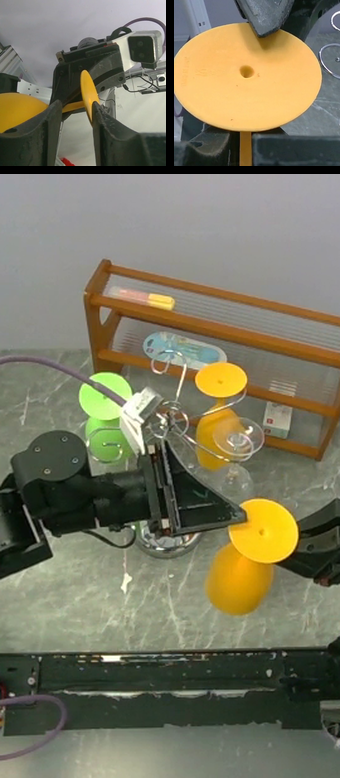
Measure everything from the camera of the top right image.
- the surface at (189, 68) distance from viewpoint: 10.6cm
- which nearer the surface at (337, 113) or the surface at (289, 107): the surface at (289, 107)
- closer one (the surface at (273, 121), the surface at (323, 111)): the surface at (273, 121)
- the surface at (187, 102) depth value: 9.1cm
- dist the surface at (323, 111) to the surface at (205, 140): 58.9cm
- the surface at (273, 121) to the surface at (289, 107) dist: 1.0cm
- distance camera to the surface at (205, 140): 7.8cm
